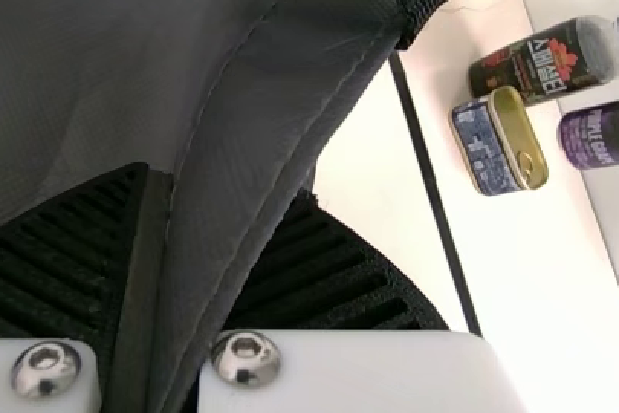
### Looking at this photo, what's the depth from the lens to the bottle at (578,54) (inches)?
roughly 20.6 inches

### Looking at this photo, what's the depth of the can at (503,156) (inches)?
roughly 21.3 inches

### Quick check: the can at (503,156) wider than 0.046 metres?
yes

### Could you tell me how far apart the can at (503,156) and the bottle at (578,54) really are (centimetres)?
roughly 11.0 centimetres

